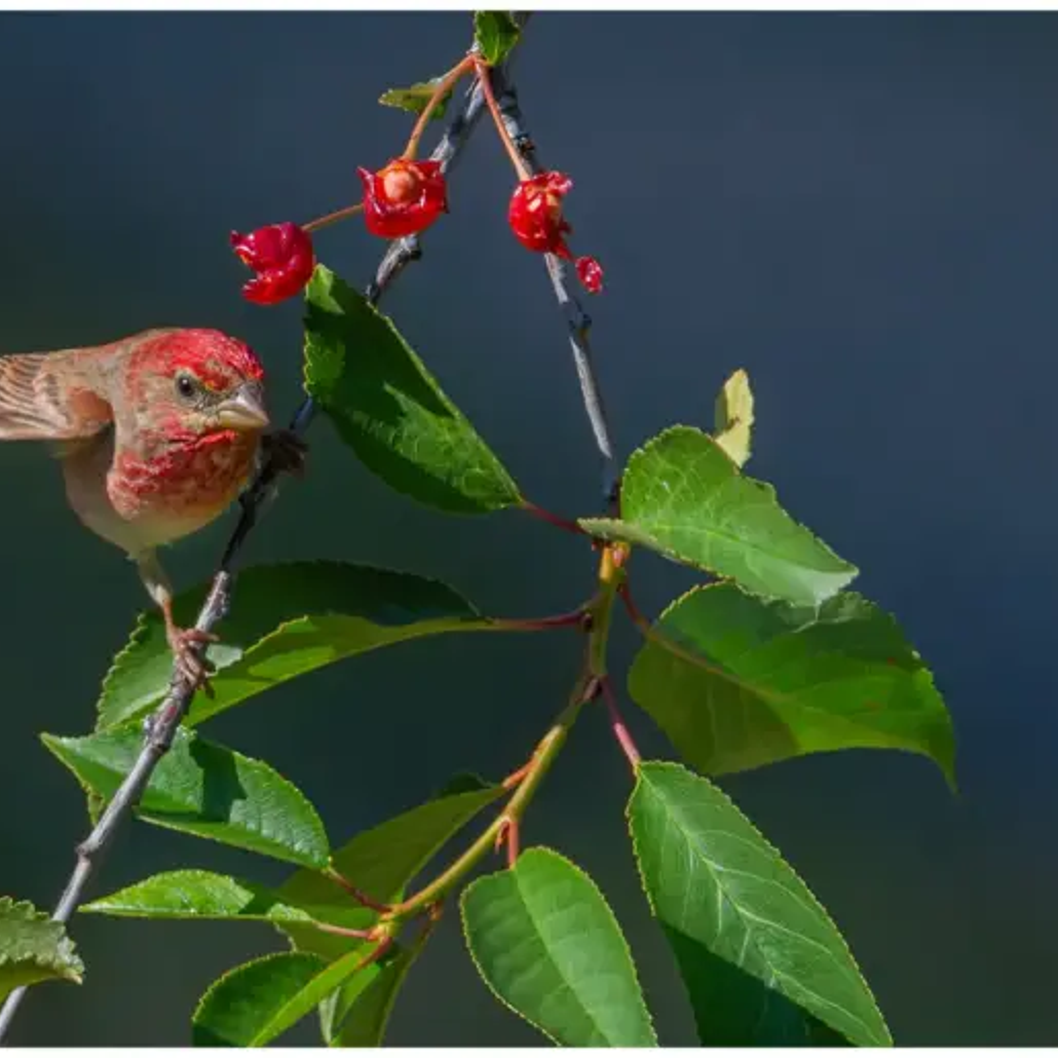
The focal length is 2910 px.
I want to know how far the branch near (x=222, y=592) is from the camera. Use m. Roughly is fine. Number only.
0.62
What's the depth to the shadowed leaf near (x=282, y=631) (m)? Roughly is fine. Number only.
0.59
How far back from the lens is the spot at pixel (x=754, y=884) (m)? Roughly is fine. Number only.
0.58
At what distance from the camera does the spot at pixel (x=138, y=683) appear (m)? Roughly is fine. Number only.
0.64
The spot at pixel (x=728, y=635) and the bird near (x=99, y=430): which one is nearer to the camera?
spot at pixel (x=728, y=635)
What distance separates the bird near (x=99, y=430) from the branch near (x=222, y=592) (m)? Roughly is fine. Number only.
0.17
